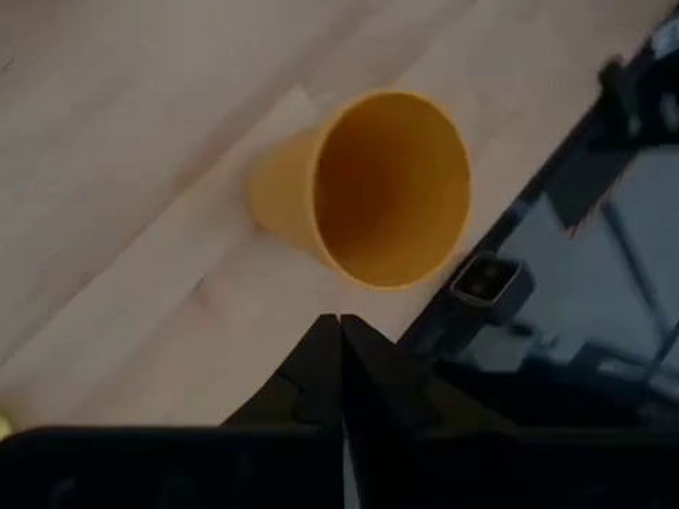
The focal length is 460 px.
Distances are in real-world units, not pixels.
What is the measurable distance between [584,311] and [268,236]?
1.133 ft

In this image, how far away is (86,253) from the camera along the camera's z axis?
0.25 meters

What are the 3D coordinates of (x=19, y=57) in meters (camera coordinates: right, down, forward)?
(-0.164, -0.101, 0.220)

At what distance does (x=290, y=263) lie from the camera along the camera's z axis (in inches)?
12.26

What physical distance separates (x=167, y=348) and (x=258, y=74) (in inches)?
7.12

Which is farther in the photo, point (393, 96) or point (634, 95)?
point (634, 95)

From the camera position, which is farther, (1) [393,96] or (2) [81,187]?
(2) [81,187]

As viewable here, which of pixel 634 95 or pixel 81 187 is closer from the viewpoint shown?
pixel 81 187

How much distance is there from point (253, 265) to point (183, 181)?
70 millimetres

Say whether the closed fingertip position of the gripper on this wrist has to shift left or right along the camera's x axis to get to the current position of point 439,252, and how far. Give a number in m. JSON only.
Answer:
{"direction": "right", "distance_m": 0.045}

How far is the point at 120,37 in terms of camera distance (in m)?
0.24

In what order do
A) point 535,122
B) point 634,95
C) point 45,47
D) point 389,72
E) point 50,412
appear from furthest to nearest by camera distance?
1. point 634,95
2. point 535,122
3. point 389,72
4. point 50,412
5. point 45,47

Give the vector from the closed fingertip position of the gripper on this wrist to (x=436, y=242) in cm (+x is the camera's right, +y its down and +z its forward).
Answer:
(4.4, -2.6, 11.0)

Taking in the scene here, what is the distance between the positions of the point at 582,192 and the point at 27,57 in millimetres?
450

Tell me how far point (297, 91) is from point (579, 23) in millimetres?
283

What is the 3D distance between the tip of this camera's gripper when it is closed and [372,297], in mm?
240

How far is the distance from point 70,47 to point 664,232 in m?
0.58

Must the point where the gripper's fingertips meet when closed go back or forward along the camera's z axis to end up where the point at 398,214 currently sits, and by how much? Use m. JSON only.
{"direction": "forward", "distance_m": 0.135}

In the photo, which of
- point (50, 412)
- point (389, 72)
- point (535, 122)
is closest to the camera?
point (50, 412)

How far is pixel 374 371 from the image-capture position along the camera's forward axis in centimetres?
7.6

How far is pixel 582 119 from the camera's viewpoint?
437 millimetres

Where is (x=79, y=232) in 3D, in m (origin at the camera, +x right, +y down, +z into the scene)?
(-0.145, -0.012, 0.244)

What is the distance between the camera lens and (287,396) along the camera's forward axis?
66mm

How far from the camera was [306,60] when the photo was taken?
0.30 meters

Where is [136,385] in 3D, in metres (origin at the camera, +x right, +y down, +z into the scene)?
(-0.124, 0.080, 0.269)

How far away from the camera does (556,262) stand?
44.3 centimetres

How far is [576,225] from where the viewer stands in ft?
1.48
